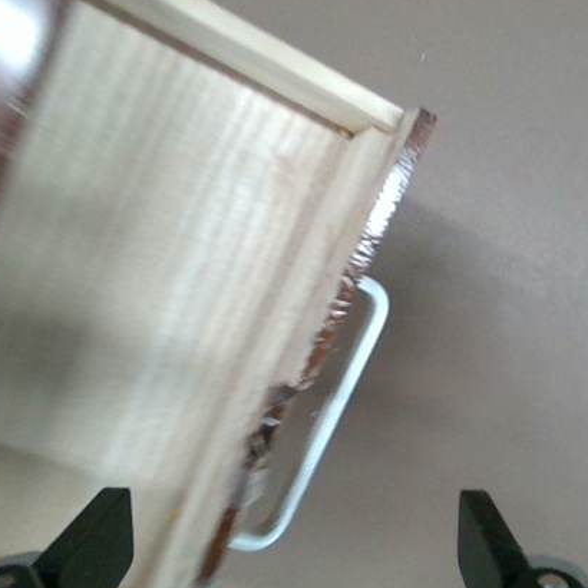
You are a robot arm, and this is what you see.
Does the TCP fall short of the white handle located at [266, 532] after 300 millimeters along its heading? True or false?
False.
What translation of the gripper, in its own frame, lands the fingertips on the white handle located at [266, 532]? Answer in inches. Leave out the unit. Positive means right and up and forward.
-1.1, -3.2, 5.9
